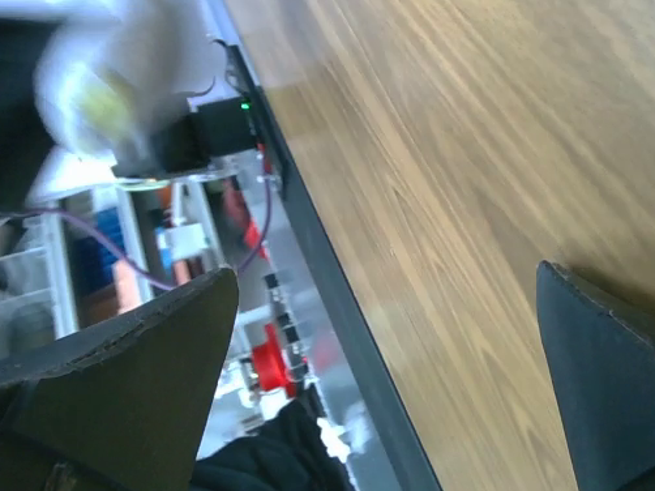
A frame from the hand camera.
Operator: Along the approach direction, how far must the gripper still advance to reach the held roll seen at (101,37)?
Robot: approximately 173 millimeters
Operator: Relative to where the hand is now, is the held roll seen at (101,37) left or right?
Robot: left
